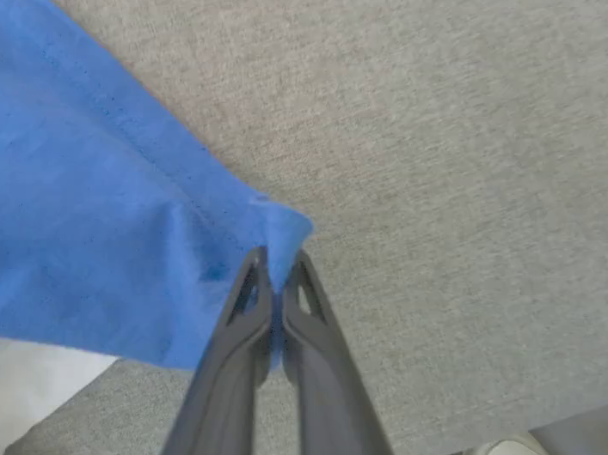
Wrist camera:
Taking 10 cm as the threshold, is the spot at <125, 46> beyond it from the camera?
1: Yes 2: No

1: Yes

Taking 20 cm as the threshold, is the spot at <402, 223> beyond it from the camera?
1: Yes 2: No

2: No

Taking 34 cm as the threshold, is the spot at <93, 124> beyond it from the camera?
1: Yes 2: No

2: No

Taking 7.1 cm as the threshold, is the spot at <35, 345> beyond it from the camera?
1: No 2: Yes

2: Yes

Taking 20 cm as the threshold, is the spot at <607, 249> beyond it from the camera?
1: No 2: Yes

1: No

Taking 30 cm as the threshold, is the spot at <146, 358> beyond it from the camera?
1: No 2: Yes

1: No

